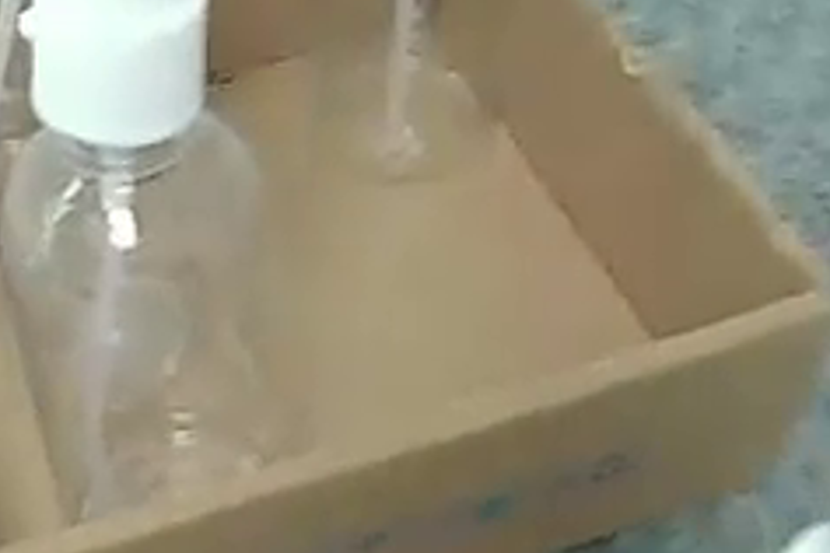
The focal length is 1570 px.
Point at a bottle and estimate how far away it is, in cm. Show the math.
Position in the image: (134, 197)
Edges: (19, 157), (235, 133)
Apparent size = sqrt((235 - 19)^2 + (157 - 133)^2) = 217 px
Physical size ≈ 3.3 cm
Depth = focal length * physical size / apparent size = 1570 * 3.3 / 217 = 23.9 cm
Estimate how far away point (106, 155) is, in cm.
22.1
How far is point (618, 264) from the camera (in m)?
0.335
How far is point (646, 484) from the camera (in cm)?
28.3
